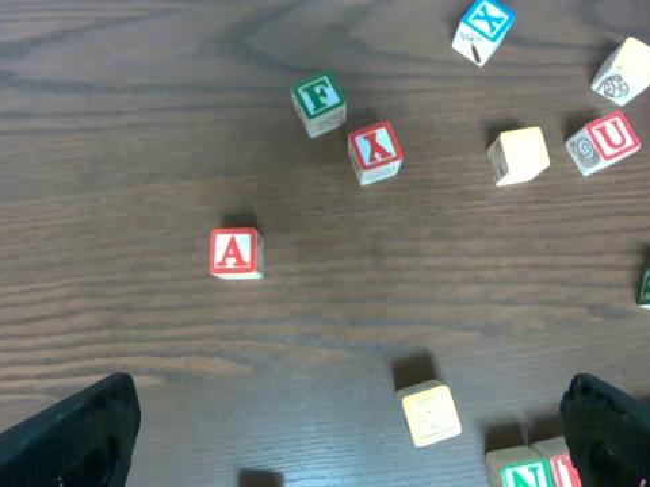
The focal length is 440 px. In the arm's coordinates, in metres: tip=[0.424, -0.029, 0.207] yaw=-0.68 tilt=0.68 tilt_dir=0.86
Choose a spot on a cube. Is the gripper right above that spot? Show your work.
Cube: at (233, 253)
Where the gripper would land: (335, 361)
Offset right in the image ~ -0.068 m
Offset up in the image ~ 0.068 m
Image right, in the arm's axes = (cos(yaw), sin(yaw)) = (cos(-0.68), sin(-0.68)) = (0.778, -0.629)
Image up, in the arm's axes = (-sin(yaw), cos(yaw)) = (0.629, 0.778)
Move = offset right * image right + offset up * image up = -0.068 * (0.778, -0.629) + 0.068 * (0.629, 0.778) = (-0.010, 0.096) m
Target = tip + move = (0.424, -0.029) + (-0.010, 0.096) = (0.414, 0.067) m
Distance to move = sqrt((-0.010)**2 + 0.096**2) = 0.097 m
Lined up (within 0.02 m)? 0.097 >= 0.02, so no
